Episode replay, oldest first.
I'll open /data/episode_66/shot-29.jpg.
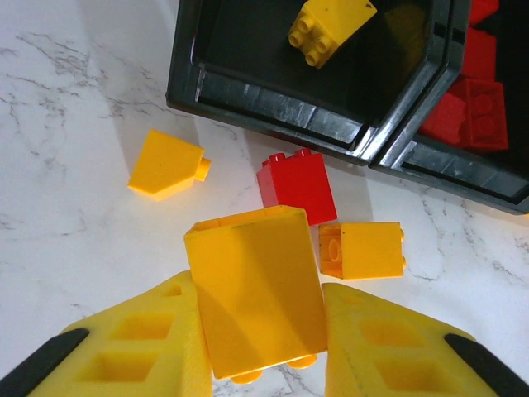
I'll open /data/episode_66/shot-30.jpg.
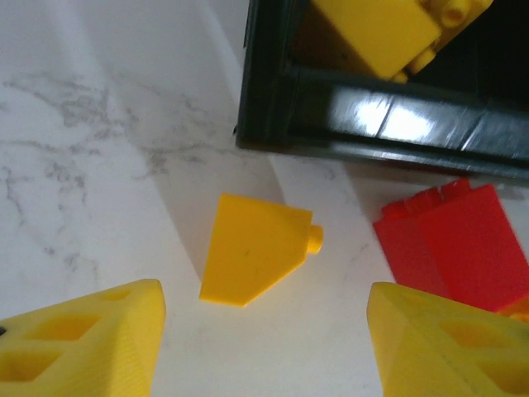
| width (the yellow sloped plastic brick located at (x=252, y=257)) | 2.7 centimeters |
